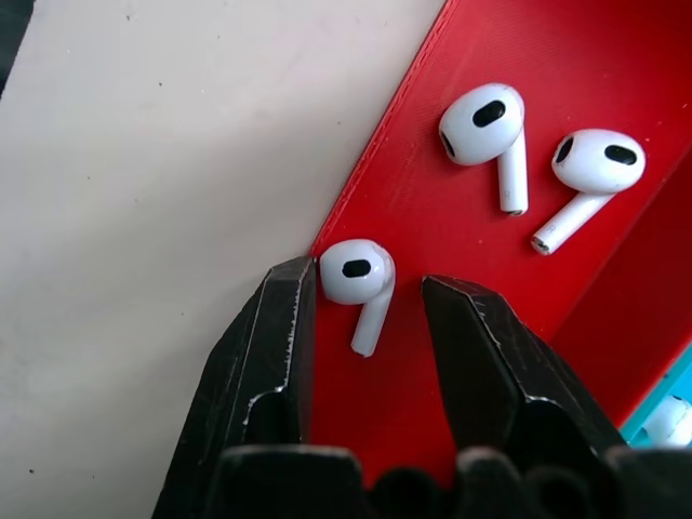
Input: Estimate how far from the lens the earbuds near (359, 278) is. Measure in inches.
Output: Estimated at 3.7 in.
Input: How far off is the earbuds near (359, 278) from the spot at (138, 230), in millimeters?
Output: Around 55 mm.
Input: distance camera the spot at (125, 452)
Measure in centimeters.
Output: Around 12.1 cm.
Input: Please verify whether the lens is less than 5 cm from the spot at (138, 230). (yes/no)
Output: no
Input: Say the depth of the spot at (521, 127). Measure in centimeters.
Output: About 9.0 cm.
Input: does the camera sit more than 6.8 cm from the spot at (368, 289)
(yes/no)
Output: yes
